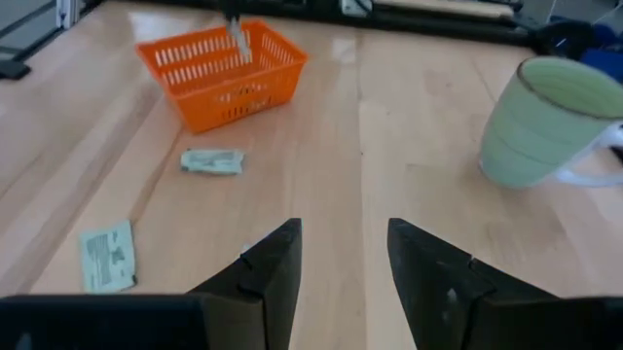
If something struck the green cup on its right as seen in the photo, would the green cup move toward the edge or the middle of the frame?
=> The middle.
For someone facing the lens head-on, which arm, right or left, could reach the green cup without crossing their body?
=> Left.
